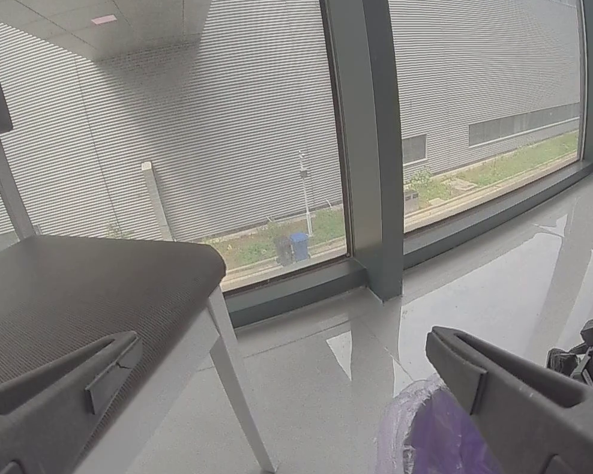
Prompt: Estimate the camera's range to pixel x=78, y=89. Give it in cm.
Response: About 50.8cm

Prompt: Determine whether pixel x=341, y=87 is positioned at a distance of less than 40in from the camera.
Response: Yes

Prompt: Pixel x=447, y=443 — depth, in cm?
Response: About 34.6cm

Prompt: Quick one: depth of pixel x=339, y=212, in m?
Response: About 0.841m

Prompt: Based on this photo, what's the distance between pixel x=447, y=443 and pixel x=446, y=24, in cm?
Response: About 98.1cm

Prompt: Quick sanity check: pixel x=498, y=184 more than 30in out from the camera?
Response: Yes

